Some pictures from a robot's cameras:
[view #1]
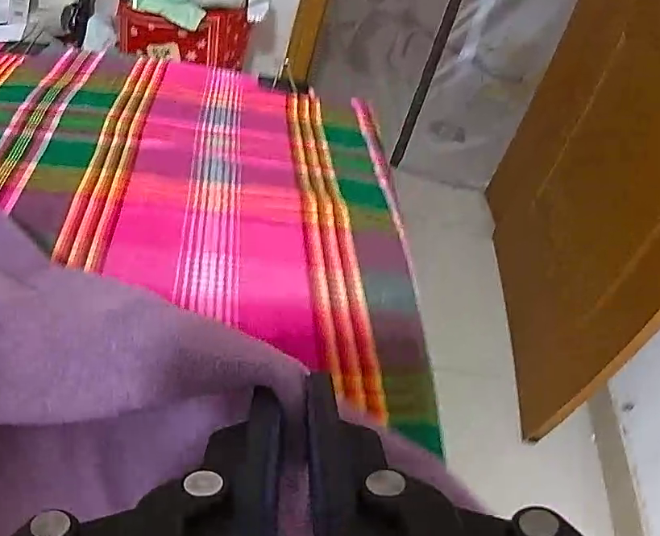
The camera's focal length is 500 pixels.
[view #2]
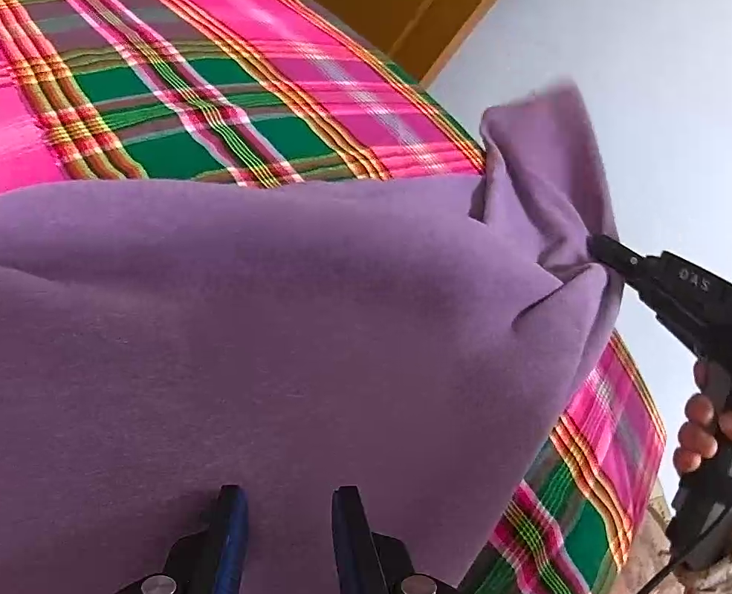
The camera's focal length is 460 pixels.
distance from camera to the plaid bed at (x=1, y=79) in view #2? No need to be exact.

17 cm

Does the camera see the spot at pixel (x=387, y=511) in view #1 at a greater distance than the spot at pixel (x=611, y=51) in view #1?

no

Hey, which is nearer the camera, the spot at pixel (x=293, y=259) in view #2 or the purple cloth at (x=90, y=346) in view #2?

the purple cloth at (x=90, y=346) in view #2

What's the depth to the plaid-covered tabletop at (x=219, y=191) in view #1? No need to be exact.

31 cm

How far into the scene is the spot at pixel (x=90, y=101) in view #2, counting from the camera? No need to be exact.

19 cm

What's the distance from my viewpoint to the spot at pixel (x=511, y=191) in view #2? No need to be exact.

31 cm

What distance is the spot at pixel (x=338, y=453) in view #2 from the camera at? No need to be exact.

14 cm

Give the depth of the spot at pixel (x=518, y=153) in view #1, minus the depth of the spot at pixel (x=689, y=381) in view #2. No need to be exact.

53 cm

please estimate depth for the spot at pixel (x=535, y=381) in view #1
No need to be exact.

114 cm

